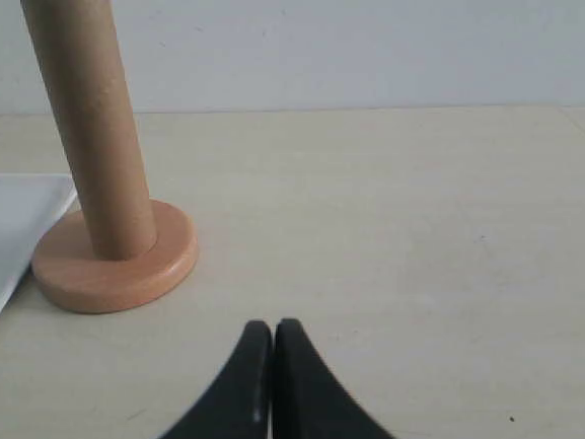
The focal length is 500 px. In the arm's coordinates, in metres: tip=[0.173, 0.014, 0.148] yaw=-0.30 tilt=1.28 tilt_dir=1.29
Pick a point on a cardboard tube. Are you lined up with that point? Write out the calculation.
Cardboard tube: at (91, 133)
Spot straight below the gripper: below the image
Error right in the image ~ -0.121 m
Error up in the image ~ 0.220 m
Image right, in the arm's axes = (cos(yaw), sin(yaw)) = (cos(-0.30), sin(-0.30)) = (0.955, -0.296)
Image up, in the arm's axes = (-sin(yaw), cos(yaw)) = (0.296, 0.955)
Move = error right * image right + error up * image up = -0.121 * (0.955, -0.296) + 0.220 * (0.296, 0.955) = (-0.050, 0.246) m
Target = tip + move = (0.173, 0.014) + (-0.050, 0.246) = (0.123, 0.260) m
Length of the move = sqrt((-0.050)**2 + 0.246**2) = 0.251 m
Lined up (within 0.02 m)? 0.251 >= 0.02, so no
